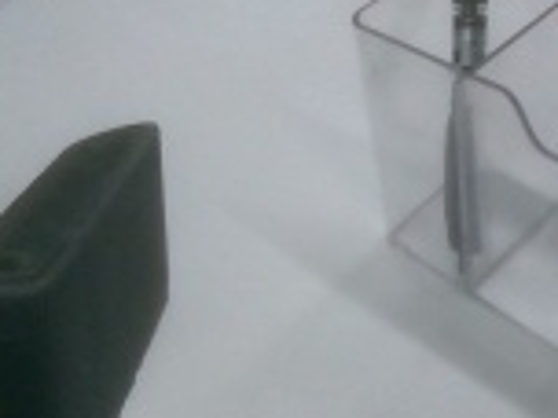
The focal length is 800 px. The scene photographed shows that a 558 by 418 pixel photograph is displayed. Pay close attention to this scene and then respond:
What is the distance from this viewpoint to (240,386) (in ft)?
0.915

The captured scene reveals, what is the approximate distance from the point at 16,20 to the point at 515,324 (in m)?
0.348

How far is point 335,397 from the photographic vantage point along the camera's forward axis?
0.269 m

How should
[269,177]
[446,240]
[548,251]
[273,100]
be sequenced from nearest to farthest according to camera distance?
[548,251], [446,240], [269,177], [273,100]

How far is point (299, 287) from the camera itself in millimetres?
304

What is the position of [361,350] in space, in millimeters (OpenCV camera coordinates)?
(29, 48, 280)

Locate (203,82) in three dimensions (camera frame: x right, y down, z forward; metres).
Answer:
(-0.037, -0.064, 0.404)

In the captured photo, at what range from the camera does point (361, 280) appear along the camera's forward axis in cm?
30.0

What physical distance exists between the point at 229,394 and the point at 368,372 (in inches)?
1.86

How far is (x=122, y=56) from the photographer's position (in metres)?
0.431

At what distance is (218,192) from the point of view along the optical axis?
1.138 ft

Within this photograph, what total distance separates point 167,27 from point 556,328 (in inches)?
11.04

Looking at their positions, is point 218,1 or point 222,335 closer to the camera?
point 222,335

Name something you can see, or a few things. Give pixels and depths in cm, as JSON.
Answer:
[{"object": "dark pen", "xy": [464, 31], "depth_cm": 26.0}]

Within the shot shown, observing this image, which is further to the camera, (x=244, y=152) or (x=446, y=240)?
(x=244, y=152)

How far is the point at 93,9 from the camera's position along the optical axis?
1.554 feet

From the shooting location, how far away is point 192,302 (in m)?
0.308

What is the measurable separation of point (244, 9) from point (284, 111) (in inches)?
3.86
